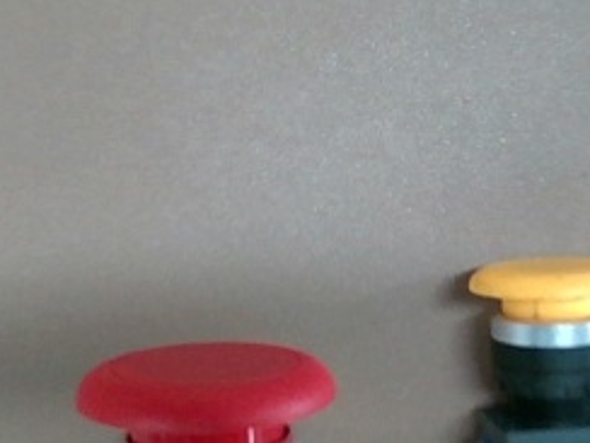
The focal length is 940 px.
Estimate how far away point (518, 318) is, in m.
0.224
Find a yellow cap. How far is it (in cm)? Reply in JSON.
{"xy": [535, 289], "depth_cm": 21.8}
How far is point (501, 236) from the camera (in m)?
0.245
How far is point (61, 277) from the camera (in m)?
0.241
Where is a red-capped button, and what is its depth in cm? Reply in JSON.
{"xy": [197, 405], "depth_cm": 13.0}
